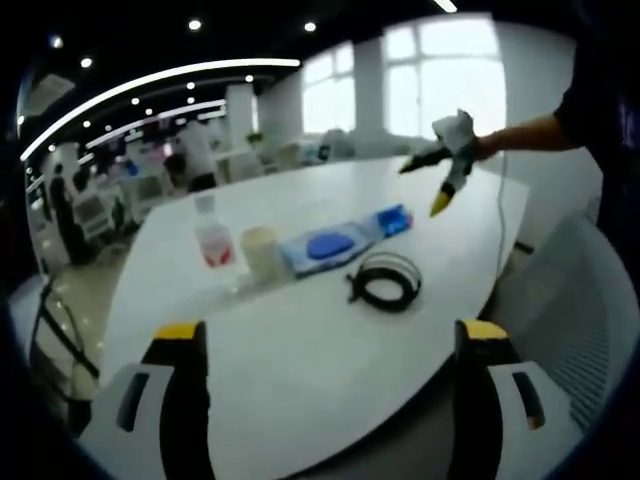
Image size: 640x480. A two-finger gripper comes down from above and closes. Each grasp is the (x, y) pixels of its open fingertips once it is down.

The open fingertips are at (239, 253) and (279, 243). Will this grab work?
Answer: Yes

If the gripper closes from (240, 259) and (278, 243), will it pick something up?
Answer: Yes

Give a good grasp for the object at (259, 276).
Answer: [[237, 255], [282, 245]]

